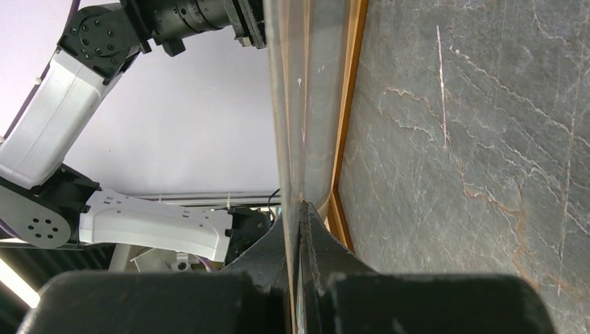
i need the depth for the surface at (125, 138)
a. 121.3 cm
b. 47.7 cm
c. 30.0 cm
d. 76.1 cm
d.
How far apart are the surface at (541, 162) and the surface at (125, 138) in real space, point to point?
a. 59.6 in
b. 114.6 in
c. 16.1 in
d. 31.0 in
d.
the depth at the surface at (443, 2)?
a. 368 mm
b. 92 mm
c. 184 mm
c.
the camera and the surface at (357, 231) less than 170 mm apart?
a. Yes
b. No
b.
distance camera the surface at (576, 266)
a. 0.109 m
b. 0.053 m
a.
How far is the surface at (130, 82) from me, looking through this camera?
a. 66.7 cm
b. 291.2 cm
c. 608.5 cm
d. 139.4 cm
a.
